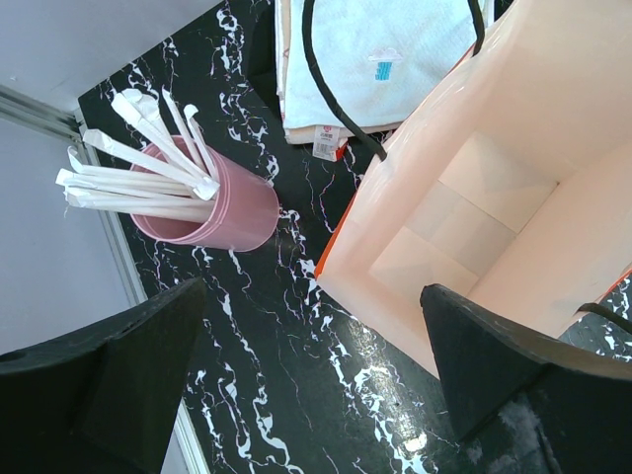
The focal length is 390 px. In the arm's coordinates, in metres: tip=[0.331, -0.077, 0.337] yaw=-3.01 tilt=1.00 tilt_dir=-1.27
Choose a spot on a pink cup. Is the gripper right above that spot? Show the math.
Pink cup: pixel (242, 221)
Where the gripper would land: (342, 288)
Offset right in the picture ≈ -0.140 m
Offset up in the picture ≈ 0.068 m
Picture right, in the arm's axes = (cos(yaw), sin(yaw)) = (cos(-3.01), sin(-3.01)) = (-0.991, -0.131)
Picture up, in the arm's axes = (-sin(yaw), cos(yaw)) = (0.131, -0.991)
Move = offset right · picture right + offset up · picture up = -0.140 · (-0.991, -0.131) + 0.068 · (0.131, -0.991) = (0.148, -0.049) m
Target = tip + move = (0.331, -0.077) + (0.148, -0.049) = (0.479, -0.126) m
Distance to move = √(0.148² + (-0.049)²) = 0.156 m
Lined up (within 0.02 m)? 0.156 ≥ 0.02, so no
